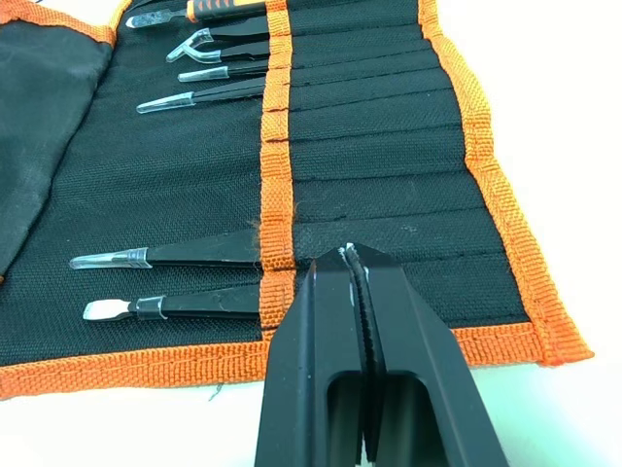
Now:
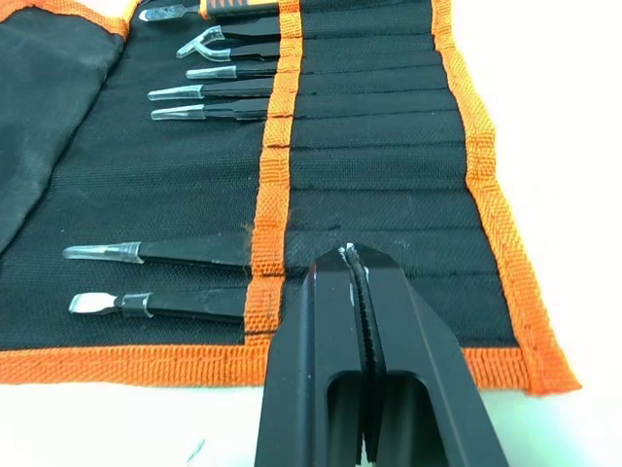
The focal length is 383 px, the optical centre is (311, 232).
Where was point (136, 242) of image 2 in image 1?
[143, 248]
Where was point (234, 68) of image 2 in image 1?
[226, 68]
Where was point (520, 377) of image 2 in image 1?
[533, 350]
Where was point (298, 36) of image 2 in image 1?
[287, 34]
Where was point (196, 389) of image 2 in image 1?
[217, 387]
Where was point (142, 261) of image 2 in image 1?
[151, 265]
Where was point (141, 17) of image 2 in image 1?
[128, 24]
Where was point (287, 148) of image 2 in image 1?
[286, 141]
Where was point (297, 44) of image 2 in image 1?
[287, 41]
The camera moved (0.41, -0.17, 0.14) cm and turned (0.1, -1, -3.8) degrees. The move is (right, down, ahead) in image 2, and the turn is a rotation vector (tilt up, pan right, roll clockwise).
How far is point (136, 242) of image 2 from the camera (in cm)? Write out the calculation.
In image 1: (143, 248)
Lens distortion: small
With the camera's turn undone = (143, 248) rotated by (-0.1, 1, 3.8) degrees = (150, 238)
Disparity in x = 150 - 136 = 14 px
Pixels from centre = 150 - 311 = -161 px
Depth = (focal length * move right - pixels from centre * move ahead) / disparity = (383 * 0.41 - (-161) * 0.14) / 14 = (157.03 - (-22.54)) / 14 = 179.57 / 14 = 12.8 cm
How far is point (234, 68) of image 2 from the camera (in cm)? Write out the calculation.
In image 1: (226, 68)
Lens distortion: small
With the camera's turn undone = (226, 68) rotated by (-0.1, 1, 3.8) degrees = (244, 64)
Disparity in x = 244 - 234 = 10 px
Pixels from centre = 244 - 311 = -67 px
Depth = (focal length * move right - pixels from centre * move ahead) / disparity = (383 * 0.41 - (-67) * 0.14) / 10 = (157.03 - (-9.38)) / 10 = 166.41 / 10 = 16.6 cm
